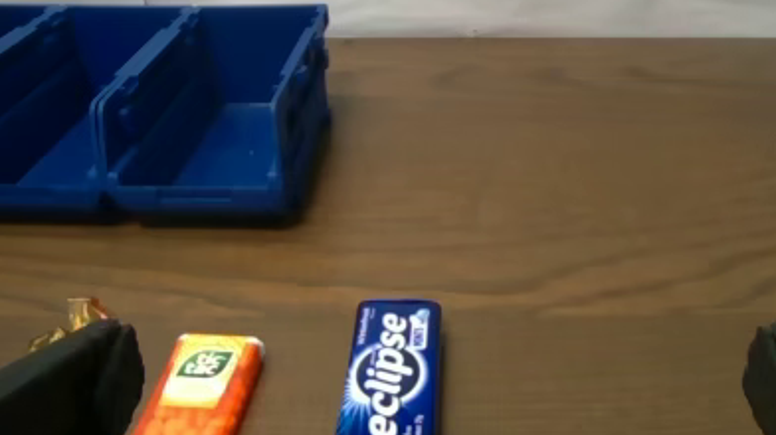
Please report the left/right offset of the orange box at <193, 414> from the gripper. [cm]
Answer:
11 centimetres to the left.
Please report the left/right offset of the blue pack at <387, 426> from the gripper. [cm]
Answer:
3 centimetres to the left.
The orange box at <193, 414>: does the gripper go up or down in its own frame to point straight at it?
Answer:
Down.
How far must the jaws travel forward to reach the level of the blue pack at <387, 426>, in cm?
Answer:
~9 centimetres.
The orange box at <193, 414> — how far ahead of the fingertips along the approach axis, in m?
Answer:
~0.10 metres.
